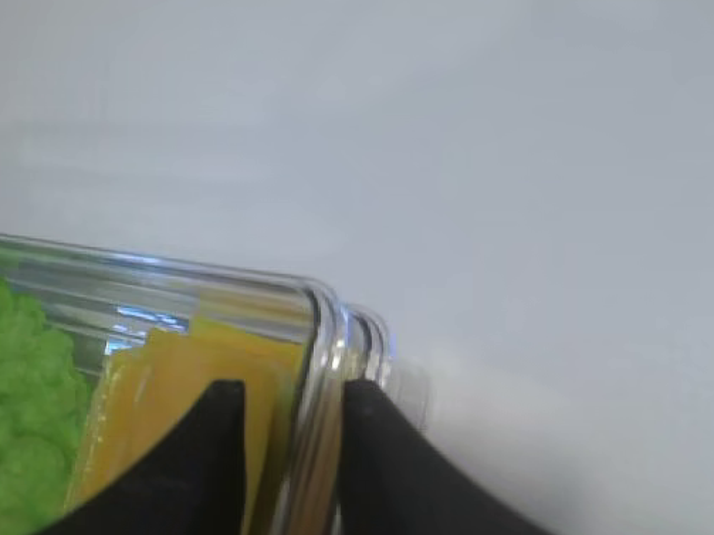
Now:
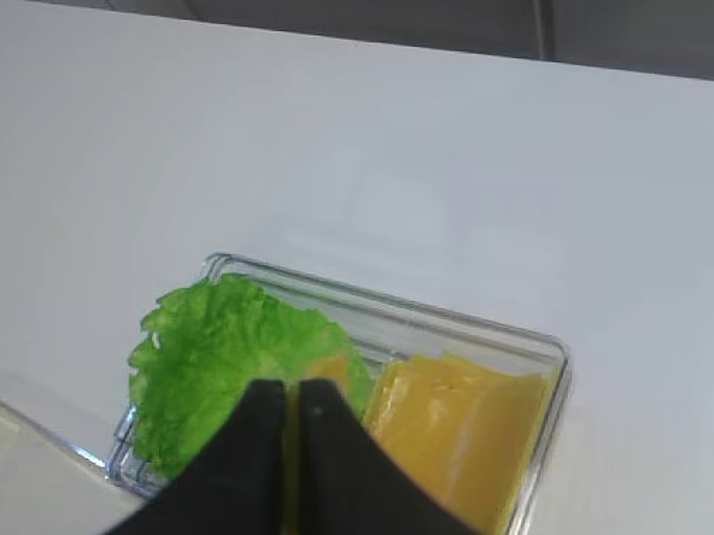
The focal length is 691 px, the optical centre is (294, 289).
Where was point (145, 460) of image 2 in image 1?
out of view
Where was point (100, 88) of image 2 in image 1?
out of view
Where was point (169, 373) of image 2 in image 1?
out of view
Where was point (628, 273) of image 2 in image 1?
[523, 97]
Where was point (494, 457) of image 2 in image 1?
out of view
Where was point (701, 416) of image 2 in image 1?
[688, 358]
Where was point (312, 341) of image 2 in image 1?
[2, 331]
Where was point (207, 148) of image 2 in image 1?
out of view
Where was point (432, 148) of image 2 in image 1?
out of view
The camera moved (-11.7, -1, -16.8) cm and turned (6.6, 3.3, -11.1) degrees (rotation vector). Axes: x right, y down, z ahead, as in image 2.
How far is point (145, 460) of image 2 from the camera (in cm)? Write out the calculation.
Same point in image 1: out of view, so can't triangulate
Depth by eye ≈ 35.5 cm
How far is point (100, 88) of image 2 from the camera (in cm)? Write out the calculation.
Same point in image 1: out of view, so can't triangulate
Depth by eye ≈ 61.4 cm
